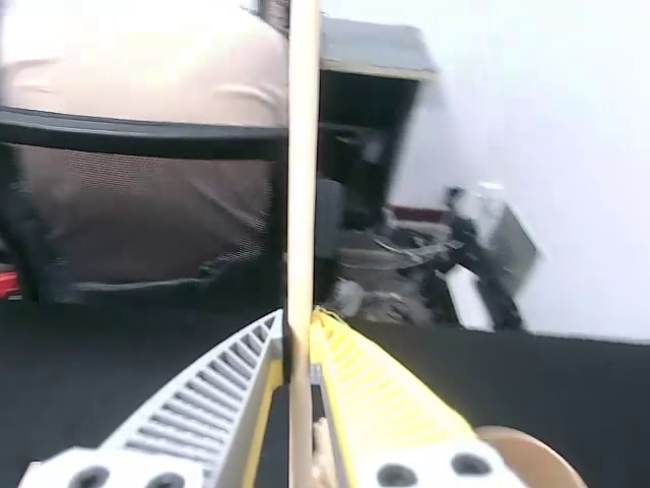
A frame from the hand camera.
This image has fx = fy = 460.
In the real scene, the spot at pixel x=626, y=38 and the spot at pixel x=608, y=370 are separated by 64.0cm, point to point.
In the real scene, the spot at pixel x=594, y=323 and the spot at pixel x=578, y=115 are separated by 44.4cm, point to point.
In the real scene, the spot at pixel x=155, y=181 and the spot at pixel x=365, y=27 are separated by 128.8cm, point to point.
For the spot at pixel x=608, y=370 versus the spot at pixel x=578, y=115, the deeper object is the spot at pixel x=578, y=115.
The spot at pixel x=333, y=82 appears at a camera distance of 145.0cm.
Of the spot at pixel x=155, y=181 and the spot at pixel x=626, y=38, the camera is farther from the spot at pixel x=626, y=38.
